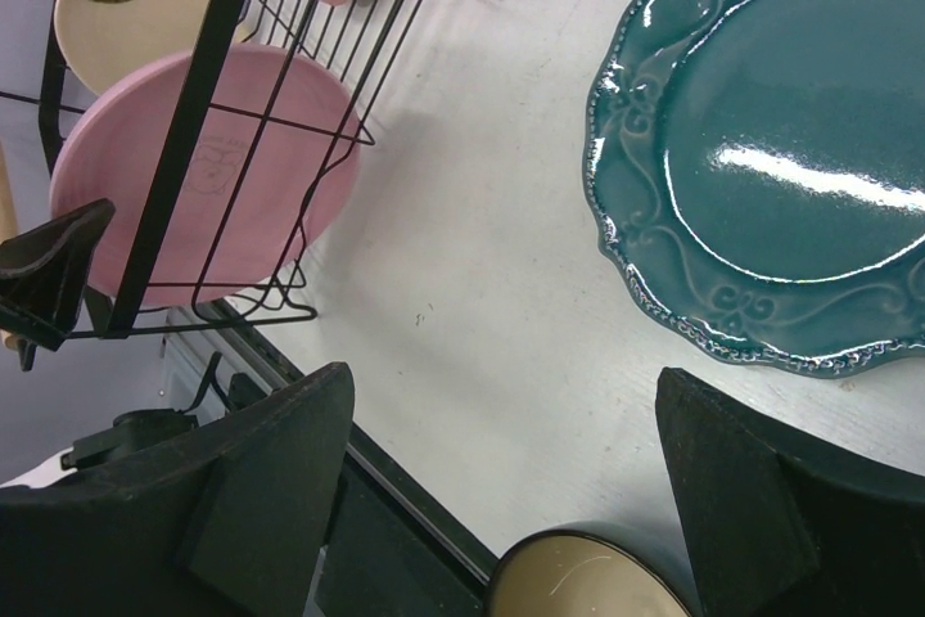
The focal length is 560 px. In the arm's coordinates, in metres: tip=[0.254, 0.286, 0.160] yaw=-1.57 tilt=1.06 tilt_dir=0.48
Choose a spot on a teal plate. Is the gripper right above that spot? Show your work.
Teal plate: at (824, 157)
Where the gripper would land: (693, 351)
Gap right in the picture ≈ 0.050 m
Gap up in the picture ≈ 0.082 m
Picture right, in the arm's axes = (cos(yaw), sin(yaw)) = (cos(-1.57), sin(-1.57)) = (0.001, -1.000)
Picture up, in the arm's axes = (-sin(yaw), cos(yaw)) = (1.000, 0.001)
Move = gap right × picture right + gap up × picture up = 0.050 × (0.001, -1.000) + 0.082 × (1.000, 0.001) = (0.082, -0.050) m
Target = tip + move = (0.254, 0.286) + (0.082, -0.050) = (0.336, 0.236) m
Distance to move = √(0.082² + (-0.050)²) = 0.096 m
Lined up (within 0.02 m)? 0.096 ≥ 0.02, so no
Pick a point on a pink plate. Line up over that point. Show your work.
Pink plate: at (112, 148)
Where the gripper would land: (693, 351)
Gap right in the picture ≈ -0.242 m
Gap up in the picture ≈ 0.101 m
Picture right, in the arm's axes = (cos(yaw), sin(yaw)) = (cos(-1.57), sin(-1.57)) = (0.001, -1.000)
Picture up, in the arm's axes = (-sin(yaw), cos(yaw)) = (1.000, 0.001)
Move = gap right × picture right + gap up × picture up = -0.242 × (0.001, -1.000) + 0.101 × (1.000, 0.001) = (0.101, 0.242) m
Target = tip + move = (0.254, 0.286) + (0.101, 0.242) = (0.355, 0.528) m
Distance to move = √(0.101² + 0.242²) = 0.262 m
Already lined up (within 0.02 m)? 0.262 ≥ 0.02, so no
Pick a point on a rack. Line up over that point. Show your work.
Rack: at (350, 37)
Where the gripper would land: (693, 351)
Gap right in the picture ≈ -0.287 m
Gap up in the picture ≈ 0.238 m
Picture right, in the arm's axes = (cos(yaw), sin(yaw)) = (cos(-1.57), sin(-1.57)) = (0.001, -1.000)
Picture up, in the arm's axes = (-sin(yaw), cos(yaw)) = (1.000, 0.001)
Move = gap right × picture right + gap up × picture up = -0.287 × (0.001, -1.000) + 0.238 × (1.000, 0.001) = (0.238, 0.287) m
Target = tip + move = (0.254, 0.286) + (0.238, 0.287) = (0.492, 0.573) m
Distance to move = √(0.238² + 0.287²) = 0.373 m
Already lined up (within 0.02 m)? 0.373 ≥ 0.02, so no
